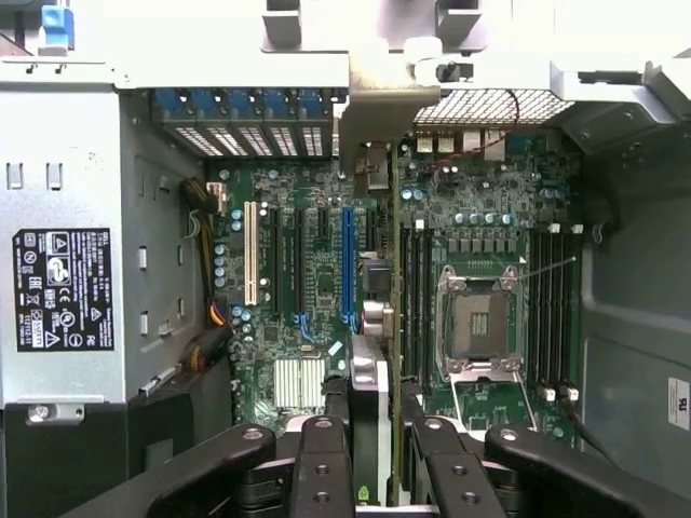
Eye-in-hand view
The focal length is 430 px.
- depth at point (x=76, y=314): 22.0 cm
- green motherboard visible: YES
- long bright-blue strip position in the image: (x=348, y=264)
